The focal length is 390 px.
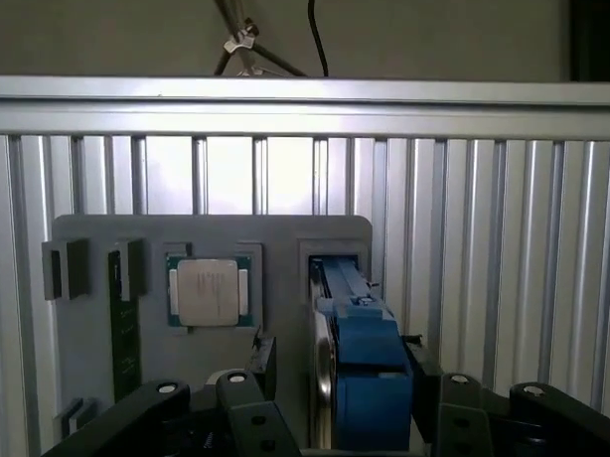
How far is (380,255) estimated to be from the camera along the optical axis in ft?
0.857

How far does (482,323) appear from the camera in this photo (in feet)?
0.872

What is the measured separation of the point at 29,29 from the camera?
101.9 centimetres

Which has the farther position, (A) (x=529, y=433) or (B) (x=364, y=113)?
(B) (x=364, y=113)

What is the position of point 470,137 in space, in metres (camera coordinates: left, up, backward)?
(-0.110, 0.060, -0.255)

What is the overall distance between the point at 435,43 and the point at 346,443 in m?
1.118

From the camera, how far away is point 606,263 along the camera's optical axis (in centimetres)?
26.4

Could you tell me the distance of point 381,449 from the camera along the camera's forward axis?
0.350ft

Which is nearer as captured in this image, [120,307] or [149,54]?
[120,307]

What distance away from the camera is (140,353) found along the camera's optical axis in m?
0.255

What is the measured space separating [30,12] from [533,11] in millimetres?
1325

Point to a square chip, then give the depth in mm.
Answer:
(207, 289), 238 mm

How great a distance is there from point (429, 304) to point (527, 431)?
178mm

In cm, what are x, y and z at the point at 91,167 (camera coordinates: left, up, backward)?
(13.9, 4.0, -25.3)

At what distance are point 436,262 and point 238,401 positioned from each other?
203mm

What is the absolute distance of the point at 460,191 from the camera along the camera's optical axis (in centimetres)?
25.8

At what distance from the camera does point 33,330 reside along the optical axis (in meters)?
0.262
